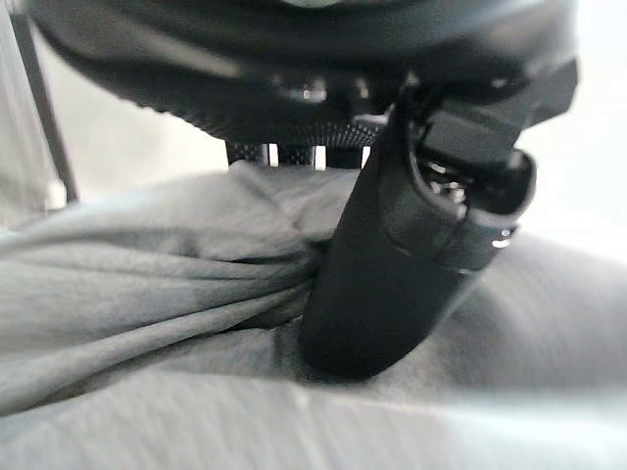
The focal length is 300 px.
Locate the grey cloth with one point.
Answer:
(148, 295)

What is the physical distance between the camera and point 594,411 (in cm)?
7.6

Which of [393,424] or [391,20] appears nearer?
[391,20]

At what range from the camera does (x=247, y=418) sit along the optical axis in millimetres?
69

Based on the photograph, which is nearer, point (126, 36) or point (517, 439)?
point (126, 36)

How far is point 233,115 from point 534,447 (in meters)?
0.104

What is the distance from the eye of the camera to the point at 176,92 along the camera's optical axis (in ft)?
0.183

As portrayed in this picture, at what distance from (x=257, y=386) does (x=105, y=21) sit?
0.252ft

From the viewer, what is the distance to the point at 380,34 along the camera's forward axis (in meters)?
0.044

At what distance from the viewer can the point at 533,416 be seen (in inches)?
2.95

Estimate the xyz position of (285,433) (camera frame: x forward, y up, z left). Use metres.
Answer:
(0.068, -0.043, 0.009)

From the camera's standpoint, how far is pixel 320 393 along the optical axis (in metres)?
0.074

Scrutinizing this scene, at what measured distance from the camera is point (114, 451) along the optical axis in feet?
0.204

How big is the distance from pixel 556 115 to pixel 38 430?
0.122 meters

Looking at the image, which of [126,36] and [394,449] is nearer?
[126,36]

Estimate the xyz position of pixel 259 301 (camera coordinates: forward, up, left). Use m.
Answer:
(0.077, -0.014, 0.018)

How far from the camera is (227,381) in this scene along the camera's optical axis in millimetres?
75
